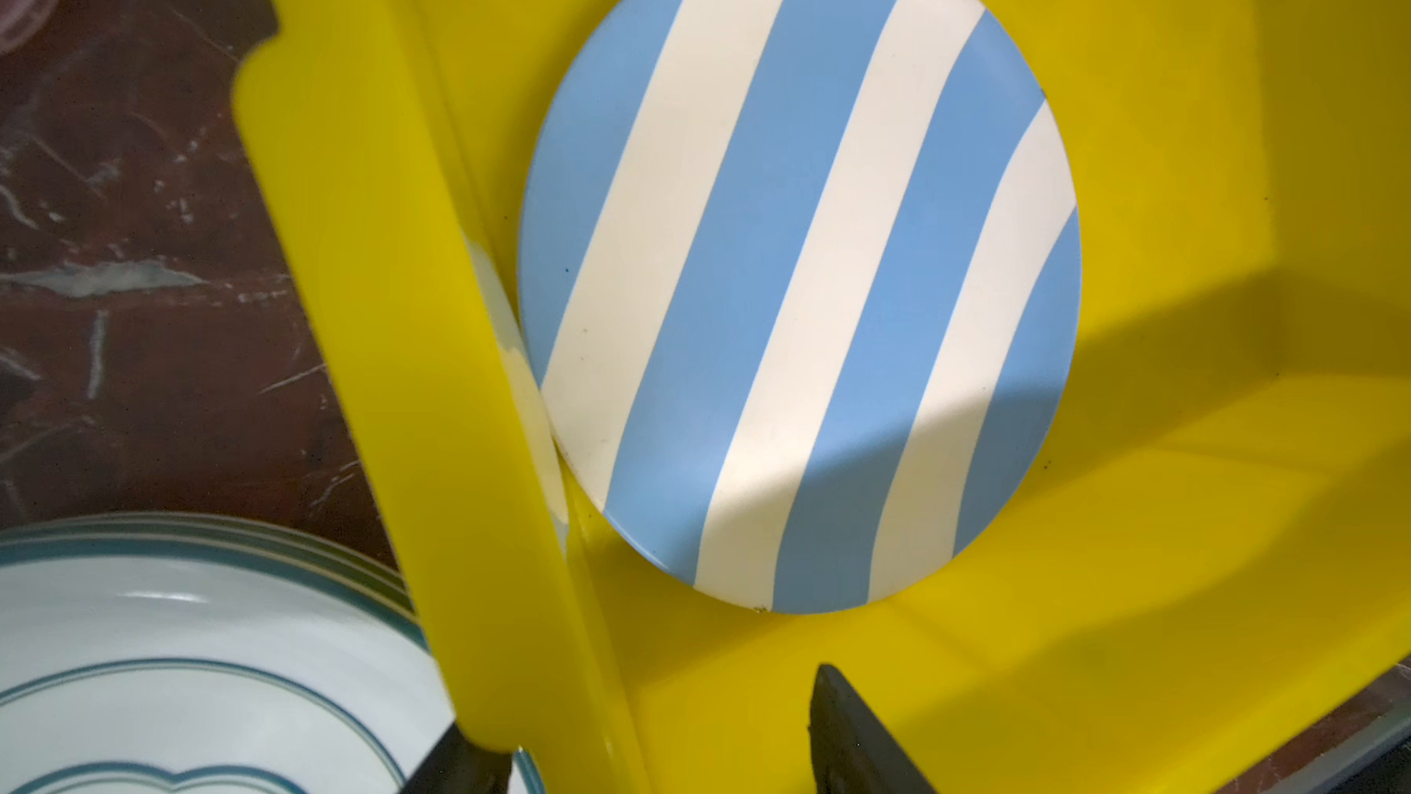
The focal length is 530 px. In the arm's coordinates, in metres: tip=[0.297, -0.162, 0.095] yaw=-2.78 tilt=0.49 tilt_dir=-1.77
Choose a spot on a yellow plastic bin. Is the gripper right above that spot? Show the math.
Yellow plastic bin: at (1180, 596)
Going straight down, the gripper lands at: (591, 549)
Error right in the picture ≈ 0.159 m
Error up in the picture ≈ -0.007 m
Picture right, in the arm's axes = (cos(yaw), sin(yaw)) = (cos(-2.78), sin(-2.78)) = (-0.935, -0.354)
Picture up, in the arm's axes = (-sin(yaw), cos(yaw)) = (0.354, -0.935)
Move = error right × picture right + error up × picture up = 0.159 × (-0.935, -0.354) + (-0.007) × (0.354, -0.935) = (-0.151, -0.050) m
Target = tip + move = (0.297, -0.162) + (-0.151, -0.050) = (0.146, -0.212) m
Length of the move = √((-0.151)² + (-0.050)²) = 0.159 m
Lined up (within 0.02 m)? 0.159 ≥ 0.02, so no
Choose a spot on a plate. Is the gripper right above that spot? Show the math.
Plate: at (800, 229)
Going straight down, the gripper lands at: (591, 549)
Error right in the picture ≈ 0.067 m
Error up in the picture ≈ 0.096 m
Picture right, in the arm's axes = (cos(yaw), sin(yaw)) = (cos(-2.78), sin(-2.78)) = (-0.935, -0.354)
Picture up, in the arm's axes = (-sin(yaw), cos(yaw)) = (0.354, -0.935)
Move = error right × picture right + error up × picture up = 0.067 × (-0.935, -0.354) + 0.096 × (0.354, -0.935) = (-0.029, -0.113) m
Target = tip + move = (0.297, -0.162) + (-0.029, -0.113) = (0.268, -0.275) m
Length of the move = √((-0.029)² + (-0.113)²) = 0.117 m
Lined up (within 0.02 m)? 0.117 ≥ 0.02, so no
